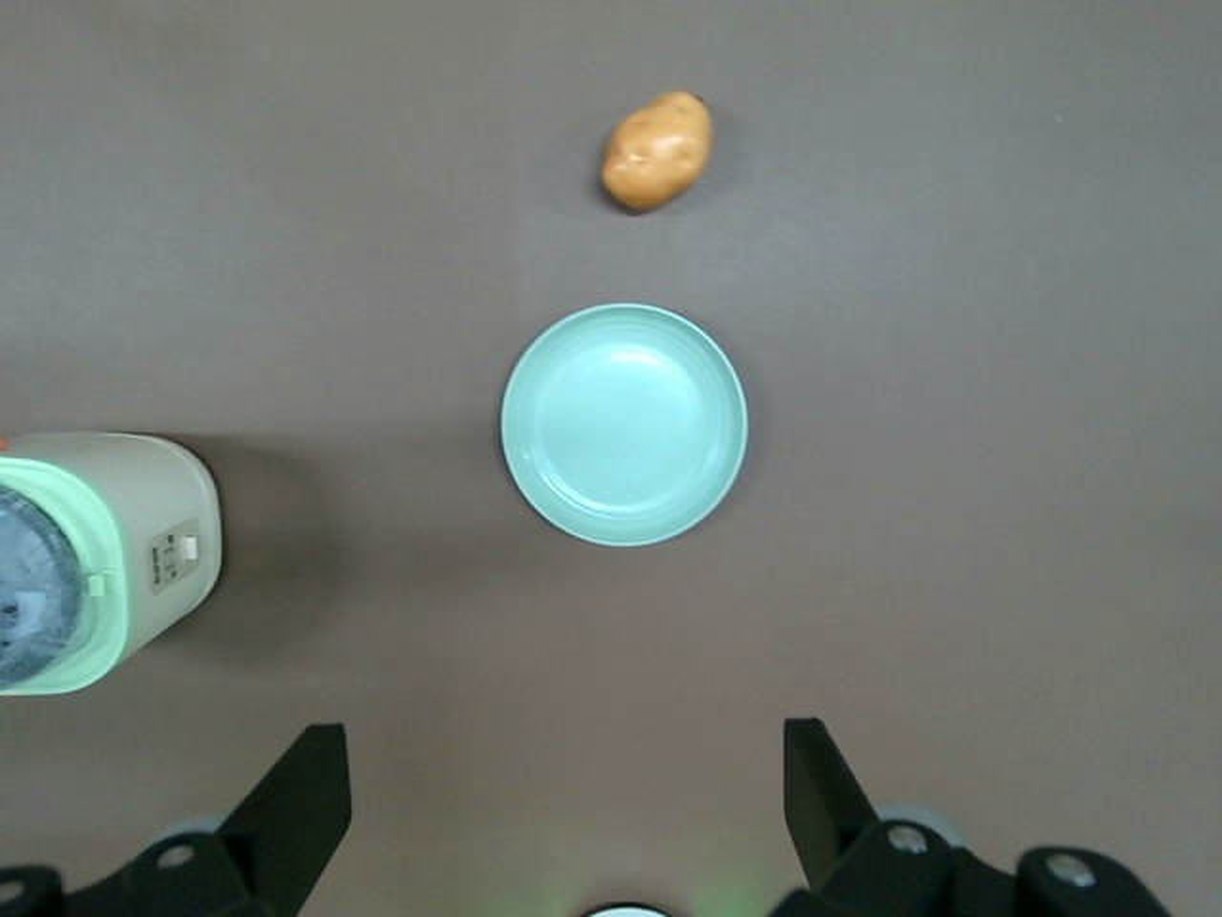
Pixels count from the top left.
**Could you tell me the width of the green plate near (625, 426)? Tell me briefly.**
Close to 8.0 inches.

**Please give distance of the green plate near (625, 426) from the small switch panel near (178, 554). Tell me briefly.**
14.0 inches

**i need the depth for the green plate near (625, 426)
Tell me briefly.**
Roughly 24.2 inches.

